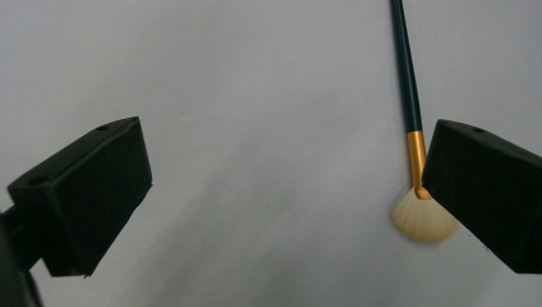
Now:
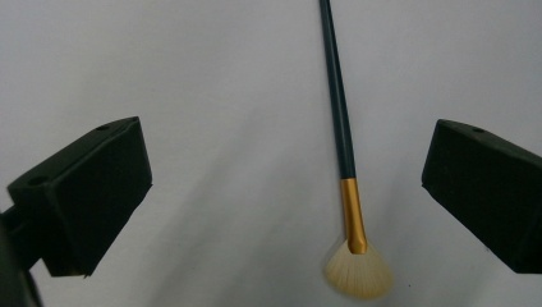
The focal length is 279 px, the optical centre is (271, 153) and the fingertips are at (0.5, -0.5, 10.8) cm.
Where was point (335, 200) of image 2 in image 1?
[401, 151]
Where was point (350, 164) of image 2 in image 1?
[417, 118]
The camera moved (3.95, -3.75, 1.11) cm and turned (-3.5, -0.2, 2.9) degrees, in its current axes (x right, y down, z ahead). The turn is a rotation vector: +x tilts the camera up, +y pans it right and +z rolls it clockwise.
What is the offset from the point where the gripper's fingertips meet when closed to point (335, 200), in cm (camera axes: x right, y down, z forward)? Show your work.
In image 1: (401, 151)
Lens distortion: small
With the camera's turn undone = (401, 151) rotated by (3.5, 0.2, -2.9) degrees = (402, 127)
Parallax in y = 127 − 200 = -73 px
Pixels from centre = 127 − 153 = -26 px
Depth = (focal length × move down − pixels from centre × move ahead) / parallax = (279 × (-3.75) − (-26) × 1.11) / (-73) = (-1046.25 − (-28.86)) / (-73) = -1017.39 / (-73) = 13.9 cm
Right of the camera = (x − centre x) × depth / focal length = (335 − 271) × 13.9 / 279 = 3.2 cm
Down from the camera = (y − centre y) × depth / focal length = (200 − 153) × 13.9 / 279 = 2.3 cm
Offset = (right, down, depth) − fingertips = (3.2, 2.3, 13.9) − (0.5, -0.5, 10.8) = (2.7, 2.8, 3.1) cm
Is that point where the fingertips would close? no
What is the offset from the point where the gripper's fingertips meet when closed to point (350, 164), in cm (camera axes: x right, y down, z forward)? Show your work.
In image 1: (417, 118)
Lens distortion: small
With the camera's turn undone = (417, 118) rotated by (3.5, 0.2, -2.9) degrees = (417, 93)
Parallax in y = 93 − 164 = -71 px
Pixels from centre = 93 − 153 = -60 px
Depth = (focal length × move down − pixels from centre × move ahead) / parallax = (279 × (-3.75) − (-60) × 1.11) / (-71) = (-1046.25 − (-66.6)) / (-71) = -979.65 / (-71) = 13.8 cm
Right of the camera = (x − centre x) × depth / focal length = (350 − 271) × 13.8 / 279 = 3.9 cm
Down from the camera = (y − centre y) × depth / focal length = (164 − 153) × 13.8 / 279 = 0.5 cm
Offset = (right, down, depth) − fingertips = (3.9, 0.5, 13.8) − (0.5, -0.5, 10.8) = (3.4, 1.0, 3.0) cm
Is that point where the fingertips would close? no
